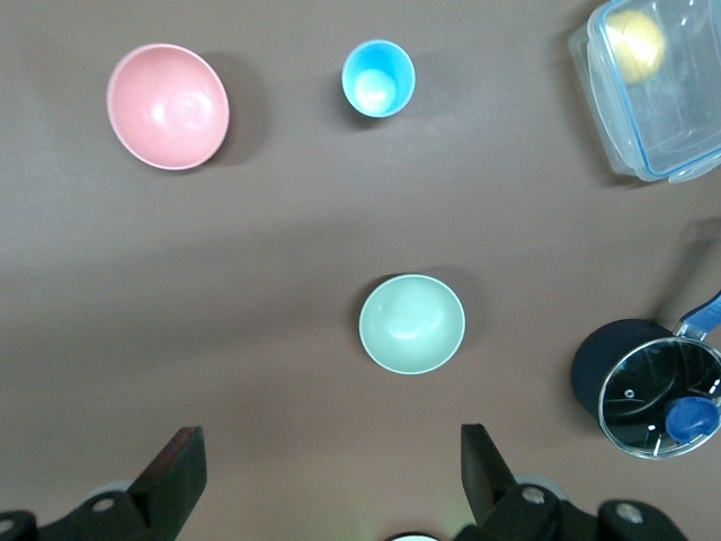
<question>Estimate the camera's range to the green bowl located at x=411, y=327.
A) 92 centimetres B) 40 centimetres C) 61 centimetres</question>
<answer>C)</answer>
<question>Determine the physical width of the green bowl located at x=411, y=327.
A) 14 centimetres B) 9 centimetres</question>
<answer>A)</answer>
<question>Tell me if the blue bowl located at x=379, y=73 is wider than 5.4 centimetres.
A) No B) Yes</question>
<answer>B)</answer>
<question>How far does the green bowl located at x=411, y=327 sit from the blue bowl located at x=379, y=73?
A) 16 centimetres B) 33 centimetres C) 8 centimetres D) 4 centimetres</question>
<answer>B)</answer>
